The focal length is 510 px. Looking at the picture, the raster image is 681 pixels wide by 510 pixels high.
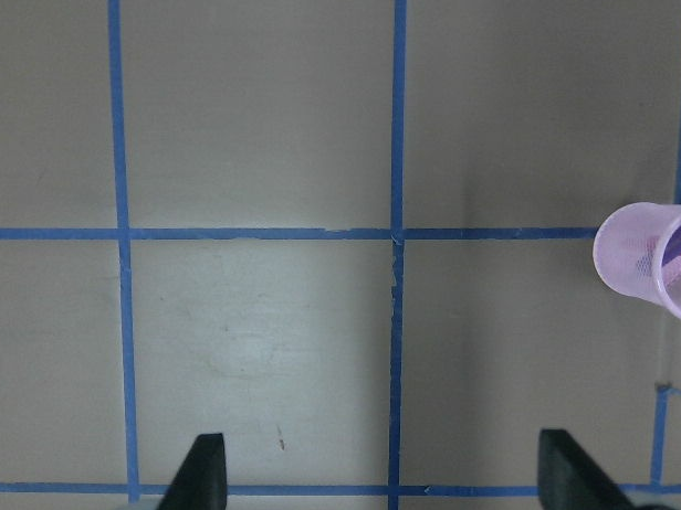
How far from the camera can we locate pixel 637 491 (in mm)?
470

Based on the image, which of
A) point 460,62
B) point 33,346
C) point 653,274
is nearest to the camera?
point 653,274

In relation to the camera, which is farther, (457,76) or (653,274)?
(457,76)

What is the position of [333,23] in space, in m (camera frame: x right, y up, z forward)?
(-0.006, 0.193, 0.429)

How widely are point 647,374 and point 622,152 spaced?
0.651 ft

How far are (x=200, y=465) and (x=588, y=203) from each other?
1.357ft

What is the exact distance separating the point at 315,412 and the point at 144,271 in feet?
0.653

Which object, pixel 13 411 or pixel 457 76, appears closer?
pixel 457 76

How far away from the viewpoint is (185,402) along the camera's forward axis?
465 millimetres

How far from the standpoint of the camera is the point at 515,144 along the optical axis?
0.438m

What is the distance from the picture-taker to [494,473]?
0.469m

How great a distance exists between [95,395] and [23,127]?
0.245m

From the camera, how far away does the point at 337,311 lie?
0.455m

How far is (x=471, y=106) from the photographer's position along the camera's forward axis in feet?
1.427

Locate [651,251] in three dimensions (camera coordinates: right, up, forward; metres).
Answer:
(0.216, 0.003, 0.357)

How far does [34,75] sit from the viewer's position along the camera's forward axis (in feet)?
1.434

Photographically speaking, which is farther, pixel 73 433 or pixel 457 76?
pixel 73 433

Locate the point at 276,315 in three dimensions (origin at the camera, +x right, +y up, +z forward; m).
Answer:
(-0.057, -0.054, 0.456)

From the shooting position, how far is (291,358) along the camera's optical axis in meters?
0.460

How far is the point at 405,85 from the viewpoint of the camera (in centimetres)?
43.4

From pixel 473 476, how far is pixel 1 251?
1.546ft

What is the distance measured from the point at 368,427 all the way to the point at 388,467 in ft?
0.139

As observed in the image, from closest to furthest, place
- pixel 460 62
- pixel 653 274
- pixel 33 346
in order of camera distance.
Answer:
1. pixel 653 274
2. pixel 460 62
3. pixel 33 346
